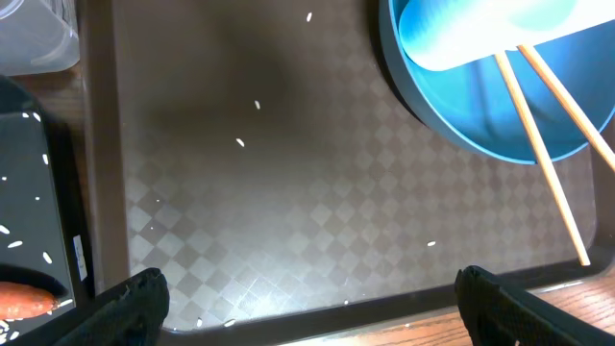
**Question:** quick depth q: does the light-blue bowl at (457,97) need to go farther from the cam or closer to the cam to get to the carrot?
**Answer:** Closer.

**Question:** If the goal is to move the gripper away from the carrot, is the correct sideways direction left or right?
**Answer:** Right.

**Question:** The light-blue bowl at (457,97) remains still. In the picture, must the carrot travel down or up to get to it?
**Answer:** Up.

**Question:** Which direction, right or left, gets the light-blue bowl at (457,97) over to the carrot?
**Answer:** Left.

